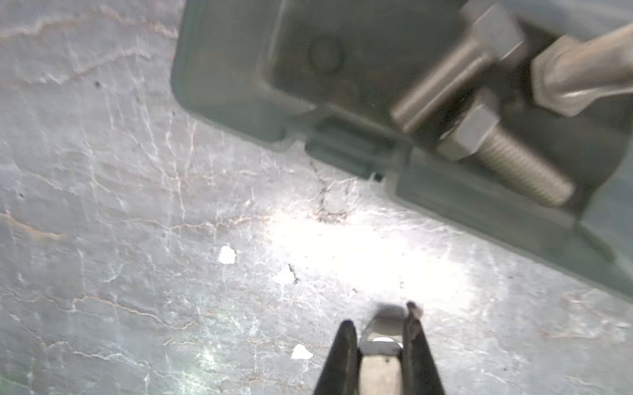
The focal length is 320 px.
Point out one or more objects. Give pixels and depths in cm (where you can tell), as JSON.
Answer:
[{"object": "organizer case", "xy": [211, 80]}, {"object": "bolts", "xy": [449, 80], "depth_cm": 10.3}]

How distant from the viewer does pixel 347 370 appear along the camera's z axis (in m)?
0.077

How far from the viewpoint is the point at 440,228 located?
13.8cm

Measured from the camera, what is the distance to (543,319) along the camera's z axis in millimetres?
137

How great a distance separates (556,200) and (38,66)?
0.234m

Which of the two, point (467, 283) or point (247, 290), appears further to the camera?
point (247, 290)

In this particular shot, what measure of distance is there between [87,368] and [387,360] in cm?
21.3

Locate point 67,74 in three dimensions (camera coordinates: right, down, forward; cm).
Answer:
(-11.3, -5.5, 17.0)

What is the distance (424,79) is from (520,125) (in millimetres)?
44

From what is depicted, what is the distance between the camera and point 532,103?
108 mm

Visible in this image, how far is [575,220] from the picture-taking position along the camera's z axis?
11.7 cm

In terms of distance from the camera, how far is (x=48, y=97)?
0.177 meters

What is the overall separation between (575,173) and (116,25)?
20.5 cm

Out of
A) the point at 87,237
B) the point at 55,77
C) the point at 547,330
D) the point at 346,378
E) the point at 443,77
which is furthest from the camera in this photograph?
the point at 87,237

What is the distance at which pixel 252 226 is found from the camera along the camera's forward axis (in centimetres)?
16.6

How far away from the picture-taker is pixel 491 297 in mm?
141

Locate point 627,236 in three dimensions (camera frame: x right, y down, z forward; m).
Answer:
(0.100, 0.013, 0.089)

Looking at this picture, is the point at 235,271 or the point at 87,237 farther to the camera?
the point at 87,237
